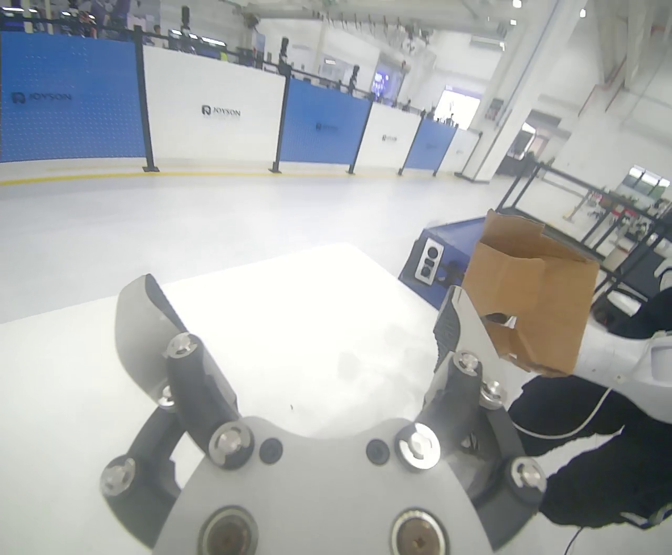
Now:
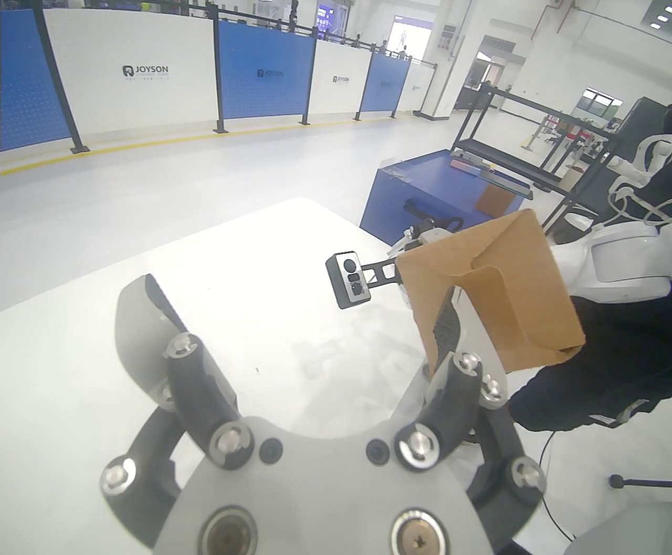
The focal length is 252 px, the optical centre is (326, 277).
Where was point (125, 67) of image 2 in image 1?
[204, 106]
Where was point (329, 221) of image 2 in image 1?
[372, 270]
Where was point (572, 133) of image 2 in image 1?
[617, 210]
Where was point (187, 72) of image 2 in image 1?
[255, 118]
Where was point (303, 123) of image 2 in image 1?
[350, 172]
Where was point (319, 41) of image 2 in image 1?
[374, 103]
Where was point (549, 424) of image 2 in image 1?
[577, 516]
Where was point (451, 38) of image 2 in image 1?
[499, 110]
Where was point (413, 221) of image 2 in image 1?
[455, 281]
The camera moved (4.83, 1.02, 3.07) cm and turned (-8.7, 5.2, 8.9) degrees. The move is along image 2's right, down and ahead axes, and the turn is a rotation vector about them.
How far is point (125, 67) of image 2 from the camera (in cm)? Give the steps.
In image 1: (204, 106)
Lens distortion: too large to triangulate
Depth ≈ 209.4 cm
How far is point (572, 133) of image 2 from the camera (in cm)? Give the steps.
In image 1: (617, 210)
Lens distortion: too large to triangulate
Depth ≈ 370.4 cm
